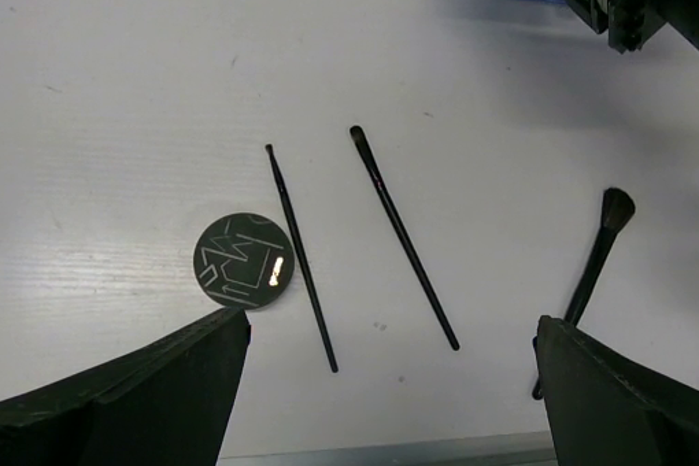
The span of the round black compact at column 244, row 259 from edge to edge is 6.1 centimetres.
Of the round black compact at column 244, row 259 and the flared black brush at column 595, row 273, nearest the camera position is the round black compact.
